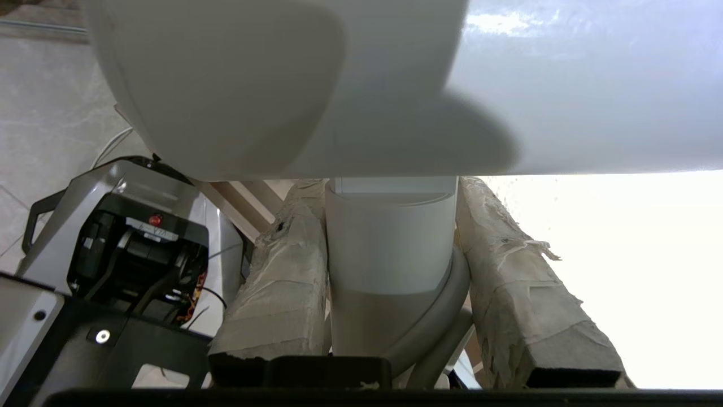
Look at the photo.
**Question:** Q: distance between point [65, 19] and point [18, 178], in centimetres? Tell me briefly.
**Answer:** ~47 centimeters

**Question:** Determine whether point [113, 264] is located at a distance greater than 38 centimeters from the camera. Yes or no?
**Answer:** yes

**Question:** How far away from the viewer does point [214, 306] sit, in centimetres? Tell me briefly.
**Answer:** It's roughly 98 centimeters from the lens.

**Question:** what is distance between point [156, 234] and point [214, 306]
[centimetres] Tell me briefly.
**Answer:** About 24 centimeters apart.

